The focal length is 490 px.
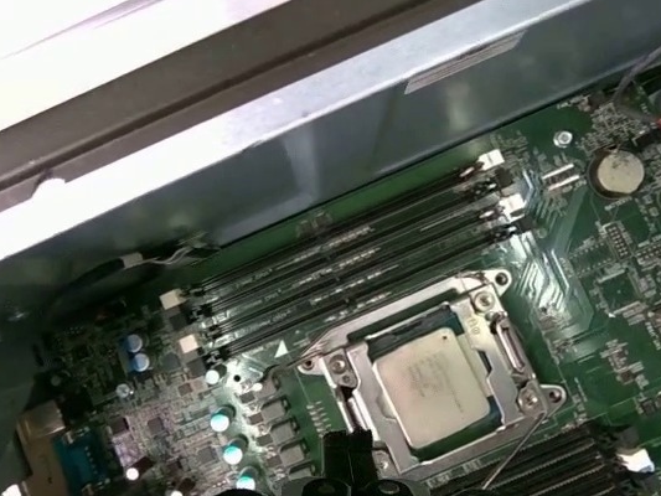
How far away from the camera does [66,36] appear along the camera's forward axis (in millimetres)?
252

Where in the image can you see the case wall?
(288,103)

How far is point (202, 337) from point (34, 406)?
0.074 metres

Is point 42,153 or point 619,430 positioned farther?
point 619,430

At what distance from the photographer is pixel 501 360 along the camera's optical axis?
21.4 centimetres

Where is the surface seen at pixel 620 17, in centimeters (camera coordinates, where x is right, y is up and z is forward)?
(8.3, 6.6, 14.2)

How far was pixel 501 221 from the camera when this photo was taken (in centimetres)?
21.8

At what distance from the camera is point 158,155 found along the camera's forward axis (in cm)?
7.5

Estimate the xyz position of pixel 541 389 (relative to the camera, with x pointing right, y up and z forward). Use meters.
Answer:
(0.091, -0.062, 0.216)

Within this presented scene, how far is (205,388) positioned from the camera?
217mm

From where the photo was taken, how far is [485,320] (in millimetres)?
217

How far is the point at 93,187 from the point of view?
7.5 cm

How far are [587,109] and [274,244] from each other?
155 mm

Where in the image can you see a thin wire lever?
(501, 465)

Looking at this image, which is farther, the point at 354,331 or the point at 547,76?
the point at 354,331

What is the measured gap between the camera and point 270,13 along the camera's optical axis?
0.074 metres

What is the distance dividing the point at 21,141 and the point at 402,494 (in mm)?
105

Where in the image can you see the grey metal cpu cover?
[351, 386]

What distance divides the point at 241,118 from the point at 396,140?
0.349ft

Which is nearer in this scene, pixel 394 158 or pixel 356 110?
pixel 356 110
